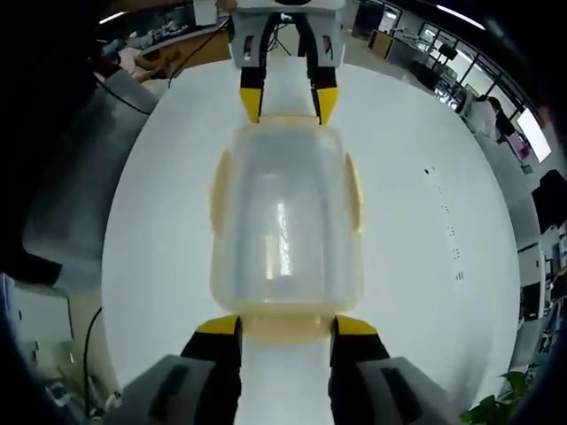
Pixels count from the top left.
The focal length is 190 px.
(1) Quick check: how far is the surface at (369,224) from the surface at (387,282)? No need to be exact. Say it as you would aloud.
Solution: eighty-two millimetres
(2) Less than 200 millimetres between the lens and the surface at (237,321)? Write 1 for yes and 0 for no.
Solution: 1
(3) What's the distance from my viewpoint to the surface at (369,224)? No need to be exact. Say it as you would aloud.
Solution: two hundred thirty-four millimetres
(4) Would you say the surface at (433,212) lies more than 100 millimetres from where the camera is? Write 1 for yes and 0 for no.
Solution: 1
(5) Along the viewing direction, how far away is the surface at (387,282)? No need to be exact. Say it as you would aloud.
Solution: two hundred nine millimetres
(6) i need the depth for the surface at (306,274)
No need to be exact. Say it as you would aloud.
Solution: one hundred eighty-eight millimetres
